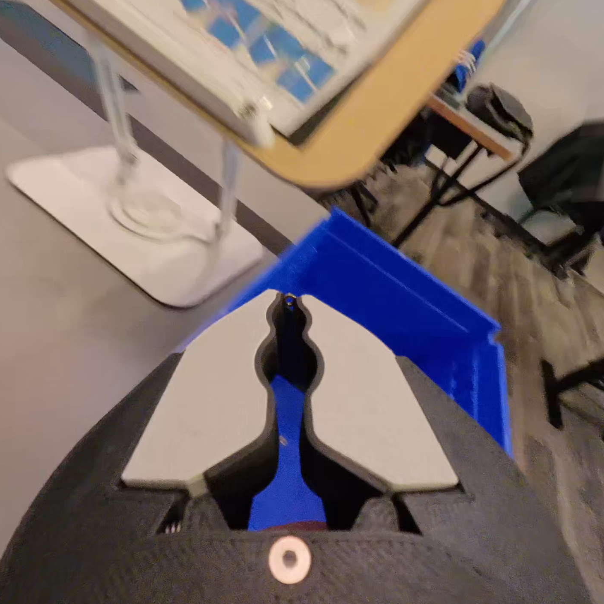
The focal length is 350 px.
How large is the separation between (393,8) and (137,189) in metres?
0.296

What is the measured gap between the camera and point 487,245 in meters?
3.444

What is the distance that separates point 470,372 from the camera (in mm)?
335

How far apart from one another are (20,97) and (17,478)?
446 mm

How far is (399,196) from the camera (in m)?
3.175

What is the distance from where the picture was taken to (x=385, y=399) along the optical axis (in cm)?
8.2

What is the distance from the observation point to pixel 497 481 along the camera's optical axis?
2.56 inches

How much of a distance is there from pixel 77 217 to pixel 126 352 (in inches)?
6.20

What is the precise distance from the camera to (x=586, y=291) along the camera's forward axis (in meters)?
4.001

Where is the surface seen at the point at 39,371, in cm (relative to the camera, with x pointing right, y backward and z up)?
(-18.2, -23.0, -4.8)

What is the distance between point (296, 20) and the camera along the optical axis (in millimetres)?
251

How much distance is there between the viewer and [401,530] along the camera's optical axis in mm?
59

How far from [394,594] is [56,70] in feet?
2.213

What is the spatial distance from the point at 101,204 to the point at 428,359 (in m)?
0.395

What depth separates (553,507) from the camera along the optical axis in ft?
4.904

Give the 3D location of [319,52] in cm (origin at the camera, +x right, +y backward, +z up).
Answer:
(1.1, -24.8, 17.1)

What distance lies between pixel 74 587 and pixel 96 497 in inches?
0.62

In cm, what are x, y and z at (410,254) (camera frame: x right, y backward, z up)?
(76.6, -251.2, 33.1)
